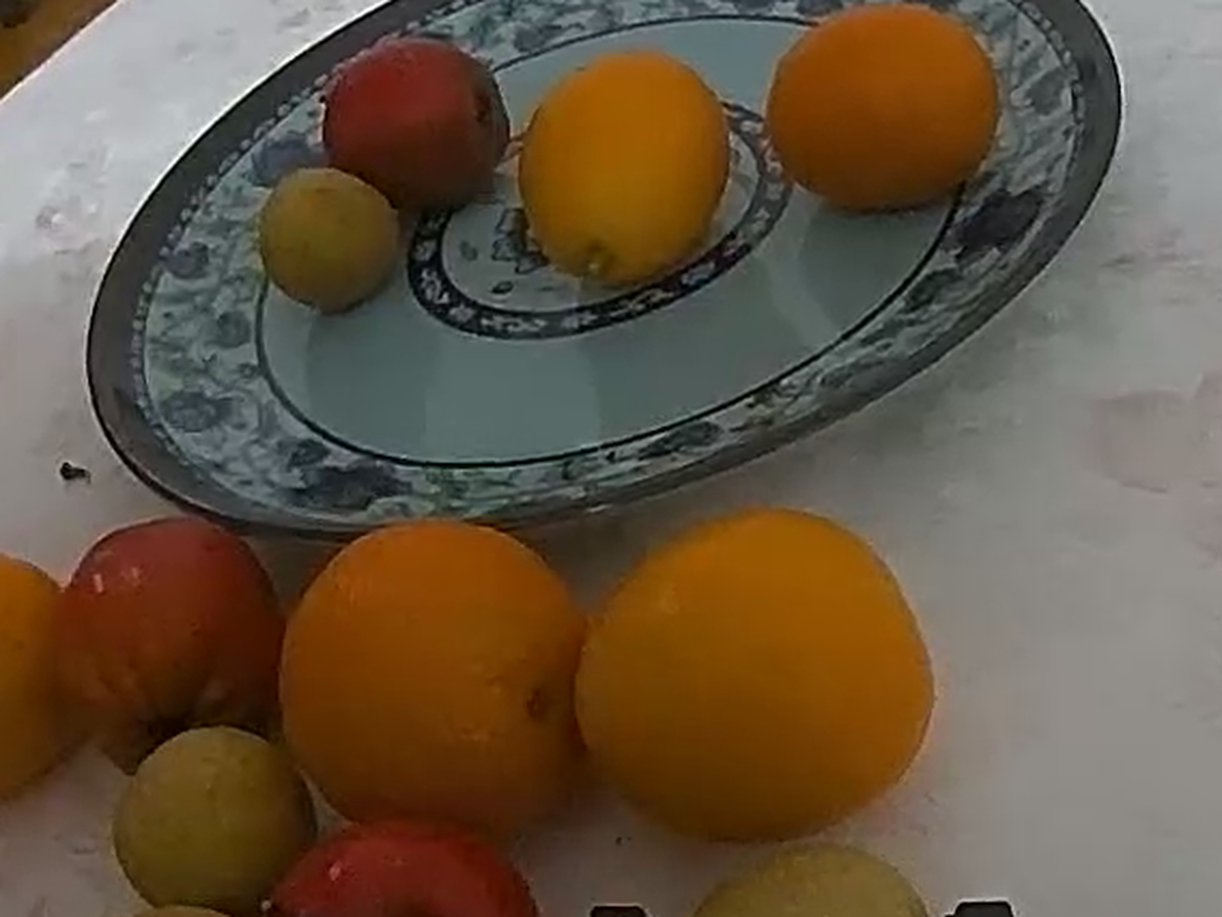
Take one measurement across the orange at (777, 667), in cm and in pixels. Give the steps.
Real size ≈ 3.4 cm
Edges: (595, 759), (907, 603)
Size in the image = √((907 − 595)² + (759 − 603)²) = 349 px
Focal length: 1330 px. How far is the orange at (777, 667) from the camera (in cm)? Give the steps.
Distance from the camera = focal length × real size / size in the image = 1330 × 3.4 / 349 = 13.0 cm
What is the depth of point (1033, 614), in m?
0.155
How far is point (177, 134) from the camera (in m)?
0.279
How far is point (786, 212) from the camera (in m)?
0.204
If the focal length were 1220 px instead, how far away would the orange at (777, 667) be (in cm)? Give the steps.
Distance from the camera = focal length × real size / size in the image = 1220 × 3.4 / 349 = 11.9 cm
